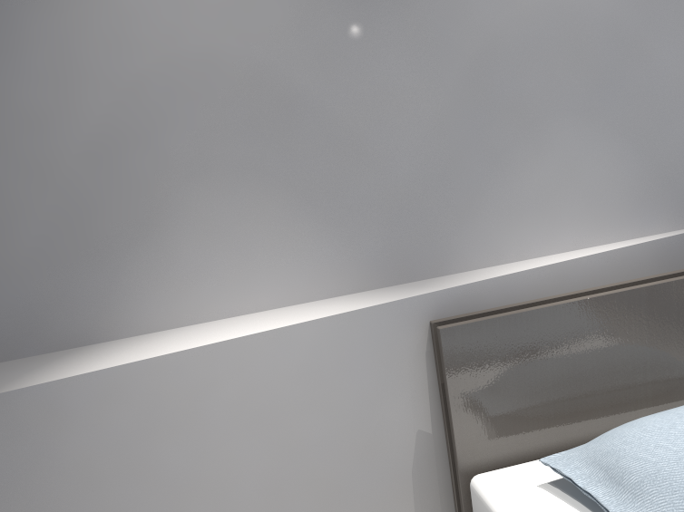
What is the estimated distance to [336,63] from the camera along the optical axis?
2.12 m

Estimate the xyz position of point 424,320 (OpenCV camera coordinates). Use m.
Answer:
(0.22, 0.17, 2.15)

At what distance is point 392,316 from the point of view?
212 cm

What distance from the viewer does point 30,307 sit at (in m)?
2.07

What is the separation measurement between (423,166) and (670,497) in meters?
1.04

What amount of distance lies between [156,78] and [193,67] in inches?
3.8

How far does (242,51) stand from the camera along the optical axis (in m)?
2.07

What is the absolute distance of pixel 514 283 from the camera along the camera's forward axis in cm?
222

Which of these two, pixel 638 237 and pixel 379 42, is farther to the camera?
pixel 638 237

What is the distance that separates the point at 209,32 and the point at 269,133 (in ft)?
0.96

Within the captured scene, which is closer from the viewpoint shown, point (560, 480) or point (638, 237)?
point (560, 480)

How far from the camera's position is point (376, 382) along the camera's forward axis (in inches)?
84.1

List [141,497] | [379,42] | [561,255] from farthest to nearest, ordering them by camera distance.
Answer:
[561,255]
[379,42]
[141,497]

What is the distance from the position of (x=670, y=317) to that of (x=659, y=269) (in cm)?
21

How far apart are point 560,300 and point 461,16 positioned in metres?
0.81

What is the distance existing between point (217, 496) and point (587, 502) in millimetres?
915

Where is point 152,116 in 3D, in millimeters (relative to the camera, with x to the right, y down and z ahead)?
(-479, -354, 2050)

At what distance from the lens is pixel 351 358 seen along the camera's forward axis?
6.90 ft

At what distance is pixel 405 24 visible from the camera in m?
2.14

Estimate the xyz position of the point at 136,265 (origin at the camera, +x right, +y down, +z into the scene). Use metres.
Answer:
(-0.54, 0.03, 2.11)

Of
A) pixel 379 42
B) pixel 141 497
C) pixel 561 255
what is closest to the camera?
pixel 141 497

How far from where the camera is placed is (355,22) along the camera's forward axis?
211 cm

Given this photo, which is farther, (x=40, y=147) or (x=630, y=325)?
(x=630, y=325)
